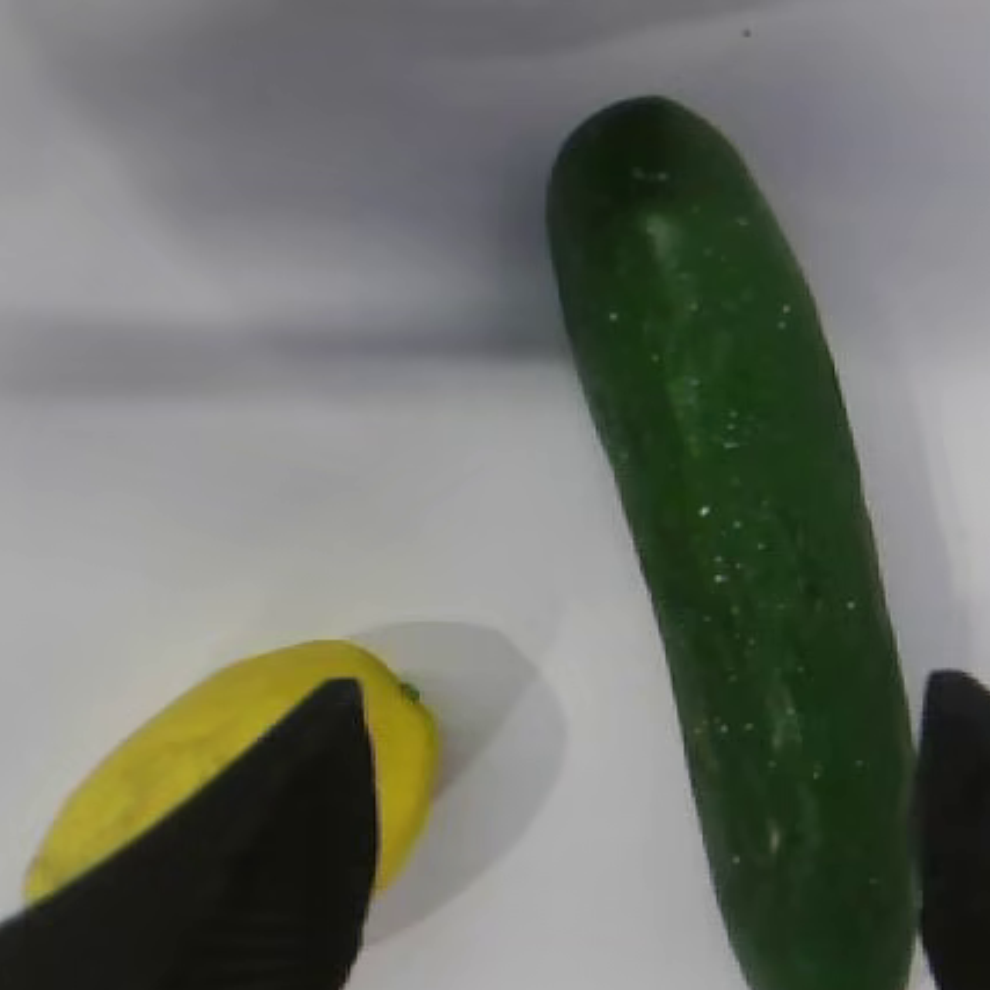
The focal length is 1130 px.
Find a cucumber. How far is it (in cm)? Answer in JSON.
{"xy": [689, 314], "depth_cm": 18.0}
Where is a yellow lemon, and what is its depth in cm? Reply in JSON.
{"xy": [216, 719], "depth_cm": 16.8}
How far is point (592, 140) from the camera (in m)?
0.188
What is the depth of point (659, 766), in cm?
22.3
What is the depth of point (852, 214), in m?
0.234
